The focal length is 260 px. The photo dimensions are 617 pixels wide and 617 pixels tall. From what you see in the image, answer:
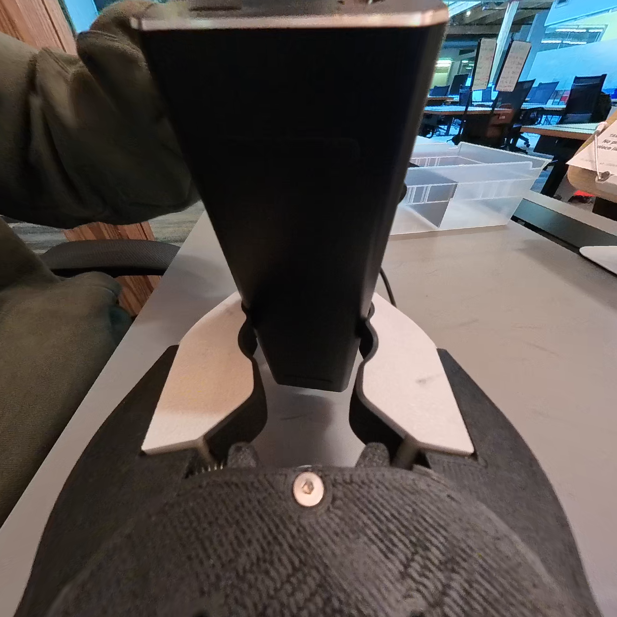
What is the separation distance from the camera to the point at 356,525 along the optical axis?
0.045 m

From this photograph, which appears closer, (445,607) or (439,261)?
(445,607)

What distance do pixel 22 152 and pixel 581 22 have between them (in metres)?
7.683

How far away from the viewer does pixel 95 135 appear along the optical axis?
225 mm

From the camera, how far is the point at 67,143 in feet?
0.754

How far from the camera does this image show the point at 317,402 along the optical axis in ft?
0.642

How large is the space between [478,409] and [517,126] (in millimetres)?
5373

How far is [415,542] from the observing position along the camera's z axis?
0.043 meters

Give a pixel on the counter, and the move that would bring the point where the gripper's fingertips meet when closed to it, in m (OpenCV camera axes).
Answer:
(484, 317), offset (0.182, 0.017, 0.124)

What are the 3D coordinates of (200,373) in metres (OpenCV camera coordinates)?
(-0.033, 0.020, 0.080)

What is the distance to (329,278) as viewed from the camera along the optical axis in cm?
8.2

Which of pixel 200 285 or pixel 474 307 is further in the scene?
pixel 200 285

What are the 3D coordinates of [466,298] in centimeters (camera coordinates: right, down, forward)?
(17.9, -1.1, 29.4)

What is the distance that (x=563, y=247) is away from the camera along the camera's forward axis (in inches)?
15.36

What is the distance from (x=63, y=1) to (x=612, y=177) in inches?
218.94

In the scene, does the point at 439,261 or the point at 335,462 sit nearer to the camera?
the point at 335,462

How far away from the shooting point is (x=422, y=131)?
3.667 metres
